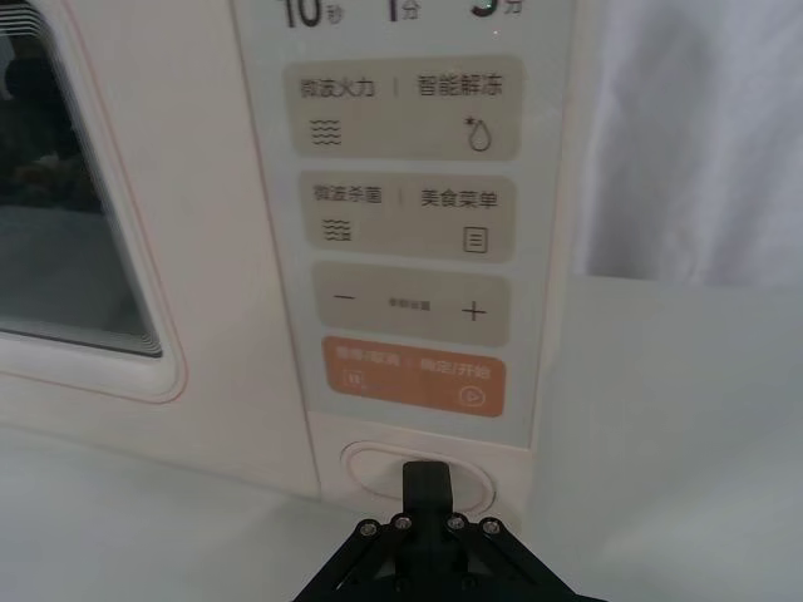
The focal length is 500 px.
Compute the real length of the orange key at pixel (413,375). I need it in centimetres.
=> 5.8 cm end to end.
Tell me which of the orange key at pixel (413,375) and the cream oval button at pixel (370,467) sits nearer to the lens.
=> The orange key is the nearer one.
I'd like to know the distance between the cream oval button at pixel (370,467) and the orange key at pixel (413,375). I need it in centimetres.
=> approx 4.9 cm
